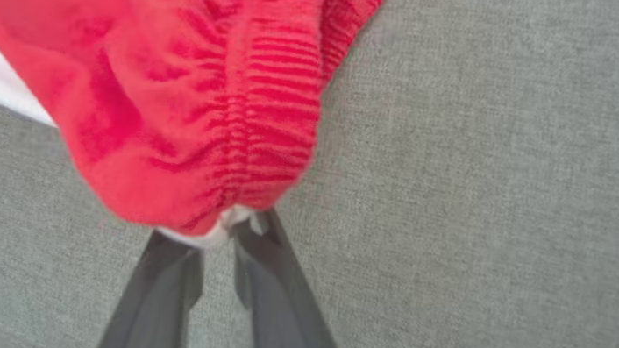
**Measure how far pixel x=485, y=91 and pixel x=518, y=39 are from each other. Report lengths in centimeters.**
It's about 2.1 centimeters.

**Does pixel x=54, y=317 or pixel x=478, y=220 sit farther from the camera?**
I'd go with pixel x=54, y=317.

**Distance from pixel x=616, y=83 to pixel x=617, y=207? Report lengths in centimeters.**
About 3.8 centimeters apart.

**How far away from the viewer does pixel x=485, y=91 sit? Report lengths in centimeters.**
I'd say 15.0 centimeters.

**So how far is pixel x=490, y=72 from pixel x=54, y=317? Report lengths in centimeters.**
Straight line: 19.0 centimeters.

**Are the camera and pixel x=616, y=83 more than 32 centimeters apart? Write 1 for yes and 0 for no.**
0

